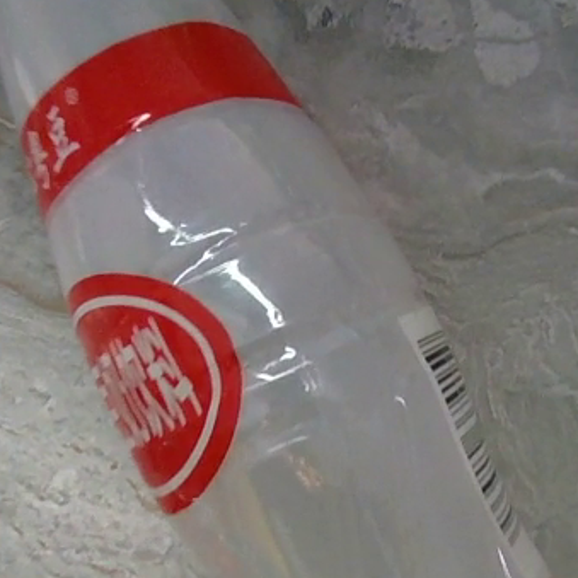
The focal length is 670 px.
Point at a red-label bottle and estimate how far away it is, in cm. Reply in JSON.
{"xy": [311, 488], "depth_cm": 9.3}
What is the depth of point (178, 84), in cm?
9.3
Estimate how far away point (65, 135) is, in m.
0.095
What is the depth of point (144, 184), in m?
0.091
